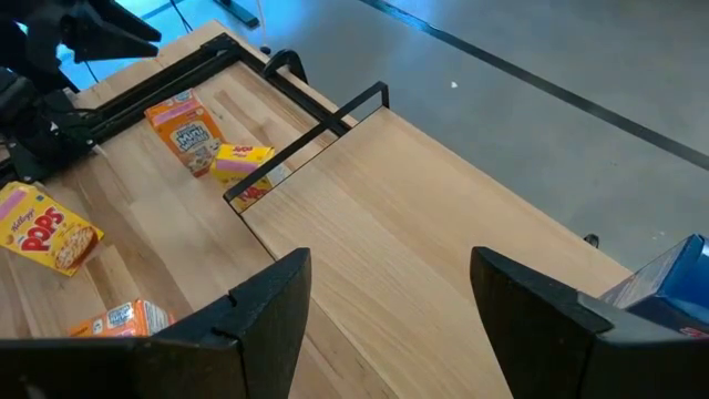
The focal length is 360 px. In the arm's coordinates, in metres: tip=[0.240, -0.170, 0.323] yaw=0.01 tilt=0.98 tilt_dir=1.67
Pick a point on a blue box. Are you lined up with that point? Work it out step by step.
Blue box: at (663, 294)
Where the gripper would land if lowered straight down: (407, 372)
Offset right in the image ≈ 0.114 m
Offset up in the image ≈ 0.009 m
Image right, in the arm's axes = (cos(yaw), sin(yaw)) = (cos(0.01), sin(0.01)) = (1.000, 0.010)
Image up, in the arm's axes = (-sin(yaw), cos(yaw)) = (-0.010, 1.000)
Move = offset right × image right + offset up × image up = 0.114 × (1.000, 0.010) + 0.009 × (-0.010, 1.000) = (0.114, 0.010) m
Target = tip + move = (0.240, -0.170) + (0.114, 0.010) = (0.354, -0.160) m
Distance to move = √(0.114² + 0.010²) = 0.114 m
Lined up (within 0.02 m)? 0.114 ≥ 0.02, so no
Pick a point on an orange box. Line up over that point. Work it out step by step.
Orange box: at (136, 319)
Where the gripper would land if lowered straight down: (407, 372)
Offset right in the image ≈ -0.248 m
Offset up in the image ≈ 0.050 m
Image right, in the arm's axes = (cos(yaw), sin(yaw)) = (cos(0.01), sin(0.01)) = (1.000, 0.010)
Image up, in the arm's axes = (-sin(yaw), cos(yaw)) = (-0.010, 1.000)
Move = offset right × image right + offset up × image up = -0.248 × (1.000, 0.010) + 0.050 × (-0.010, 1.000) = (-0.248, 0.048) m
Target = tip + move = (0.240, -0.170) + (-0.248, 0.048) = (-0.008, -0.122) m
Distance to move = √((-0.248)² + 0.048²) = 0.253 m
Lined up before moving (within 0.02 m)? 0.253 ≥ 0.02, so no
